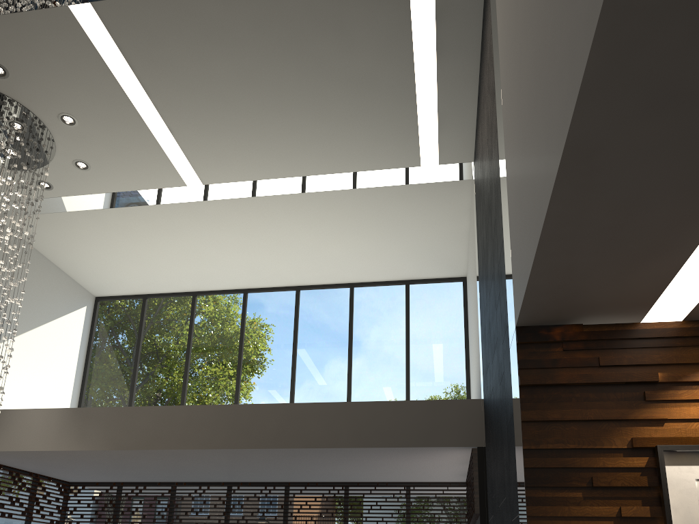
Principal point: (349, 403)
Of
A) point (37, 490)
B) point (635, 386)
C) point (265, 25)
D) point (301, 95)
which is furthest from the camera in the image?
point (37, 490)

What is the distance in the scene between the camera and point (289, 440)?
20.4 feet

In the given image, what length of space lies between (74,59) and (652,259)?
534cm

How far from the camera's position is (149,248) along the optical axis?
8.37m

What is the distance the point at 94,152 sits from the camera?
21.3 ft

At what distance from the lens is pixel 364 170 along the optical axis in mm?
6658

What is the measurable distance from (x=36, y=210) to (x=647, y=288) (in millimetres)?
5911

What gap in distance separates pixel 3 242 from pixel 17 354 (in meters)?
1.49

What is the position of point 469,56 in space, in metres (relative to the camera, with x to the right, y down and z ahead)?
(1.06, -3.05, 5.18)

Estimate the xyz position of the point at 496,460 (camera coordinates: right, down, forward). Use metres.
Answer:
(1.10, 0.43, 4.42)

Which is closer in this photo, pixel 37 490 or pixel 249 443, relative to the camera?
pixel 249 443

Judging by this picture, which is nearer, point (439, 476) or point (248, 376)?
point (439, 476)

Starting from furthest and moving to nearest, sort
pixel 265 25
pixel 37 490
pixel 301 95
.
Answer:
pixel 37 490 > pixel 301 95 > pixel 265 25

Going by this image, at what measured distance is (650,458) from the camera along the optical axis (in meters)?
2.79

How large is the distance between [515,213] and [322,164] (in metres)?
4.13

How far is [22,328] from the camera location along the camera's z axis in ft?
26.8

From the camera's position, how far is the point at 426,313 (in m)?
8.90

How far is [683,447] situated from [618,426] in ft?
0.95

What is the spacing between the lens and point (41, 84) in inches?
220

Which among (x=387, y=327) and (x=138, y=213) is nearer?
(x=138, y=213)

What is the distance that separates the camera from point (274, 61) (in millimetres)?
5282

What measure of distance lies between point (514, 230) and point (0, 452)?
6.35m

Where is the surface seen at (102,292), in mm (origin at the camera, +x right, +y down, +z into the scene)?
(-4096, -1838, 9742)
